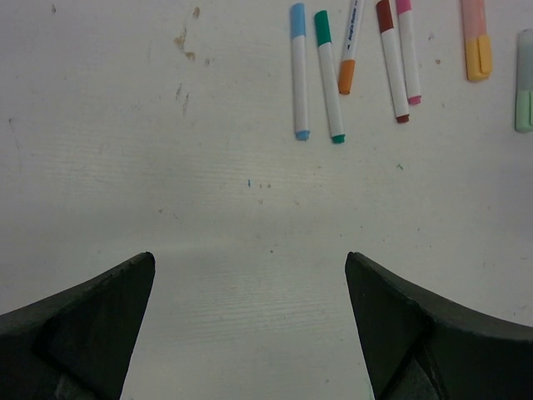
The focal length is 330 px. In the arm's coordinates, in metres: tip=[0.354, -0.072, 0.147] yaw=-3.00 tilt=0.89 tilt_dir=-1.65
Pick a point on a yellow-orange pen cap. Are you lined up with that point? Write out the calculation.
Yellow-orange pen cap: at (346, 66)
Spot straight below the gripper: (217, 232)
Offset right in the image ≈ 0.119 m
Offset up in the image ≈ 0.157 m
Image right, in the arm's axes = (cos(yaw), sin(yaw)) = (cos(-3.00), sin(-3.00)) = (-0.990, -0.141)
Image up, in the arm's axes = (-sin(yaw), cos(yaw)) = (0.141, -0.990)
Move = offset right × image right + offset up × image up = 0.119 × (-0.990, -0.141) + 0.157 × (0.141, -0.990) = (-0.096, -0.172) m
Target = tip + move = (0.354, -0.072) + (-0.096, -0.172) = (0.258, -0.244) m
Length of the move = √((-0.096)² + (-0.172)²) = 0.197 m
Lined up (within 0.02 m)? 0.197 ≥ 0.02, so no
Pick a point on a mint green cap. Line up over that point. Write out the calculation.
Mint green cap: at (321, 17)
Spot straight below the gripper: (217, 232)
Offset right in the image ≈ 0.092 m
Offset up in the image ≈ 0.199 m
Image right, in the arm's axes = (cos(yaw), sin(yaw)) = (cos(-3.00), sin(-3.00)) = (-0.990, -0.141)
Image up, in the arm's axes = (-sin(yaw), cos(yaw)) = (0.141, -0.990)
Move = offset right × image right + offset up × image up = 0.092 × (-0.990, -0.141) + 0.199 × (0.141, -0.990) = (-0.063, -0.210) m
Target = tip + move = (0.354, -0.072) + (-0.063, -0.210) = (0.291, -0.282) m
Length of the move = √((-0.063)² + (-0.210)²) = 0.219 m
Lined up already (within 0.02 m)? 0.219 ≥ 0.02, so no
